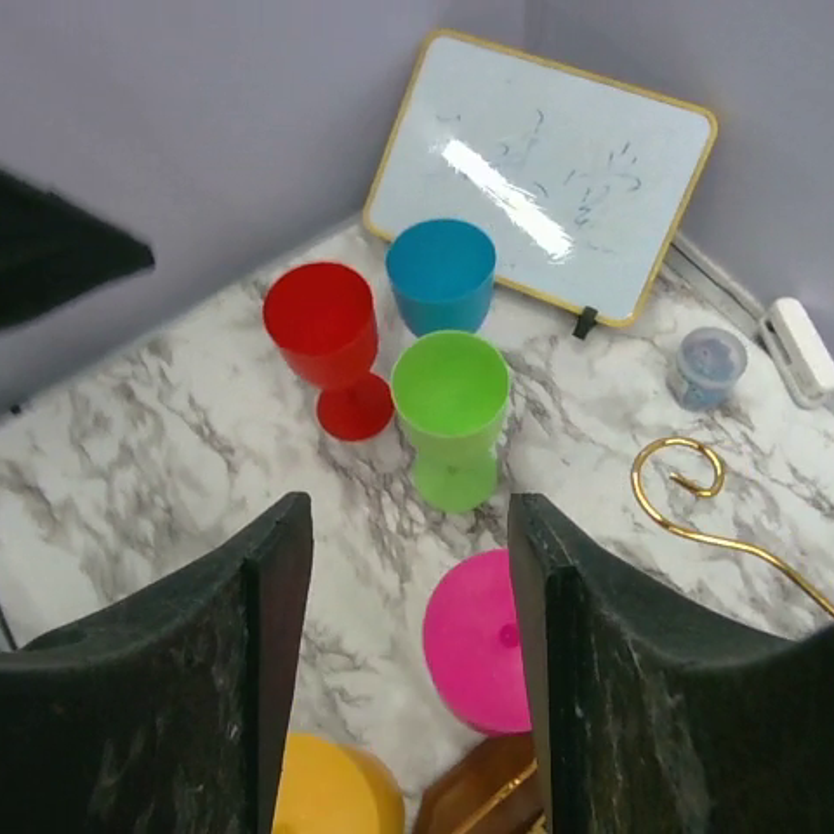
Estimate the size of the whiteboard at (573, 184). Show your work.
Physical size: about 29.8 cm
Edge pixels: (398, 117), (677, 225)
Size in the image = sqrt((677 - 398)^2 + (225 - 117)^2) = 299 px
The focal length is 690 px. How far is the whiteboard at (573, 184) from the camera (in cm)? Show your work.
Distance = focal length * physical size / size in the image = 690 * 29.8 / 299 = 68.8 cm
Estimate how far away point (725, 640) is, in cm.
7.0
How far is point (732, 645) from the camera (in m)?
0.07
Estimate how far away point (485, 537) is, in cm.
59.2
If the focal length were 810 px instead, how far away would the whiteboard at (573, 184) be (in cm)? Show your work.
Distance = focal length * physical size / size in the image = 810 * 29.8 / 299 = 80.7 cm
